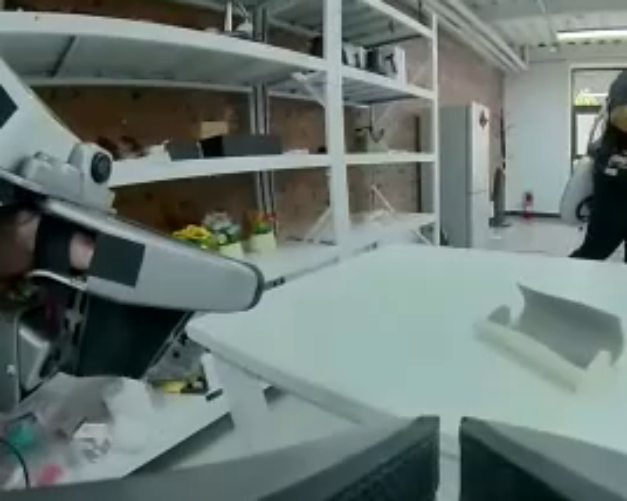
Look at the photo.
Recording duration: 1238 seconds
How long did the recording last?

1238 seconds

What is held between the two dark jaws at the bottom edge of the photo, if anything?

Nothing is held between the jaws; there is just an empty gap.

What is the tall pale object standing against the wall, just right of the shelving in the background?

It looks like a refrigerator or a tall cabinet.

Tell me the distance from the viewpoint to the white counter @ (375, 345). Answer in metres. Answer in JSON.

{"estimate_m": 0.44}

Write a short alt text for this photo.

Robot workspace with a white table and metal shelving

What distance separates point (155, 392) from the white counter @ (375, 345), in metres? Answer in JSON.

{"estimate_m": 1.30}

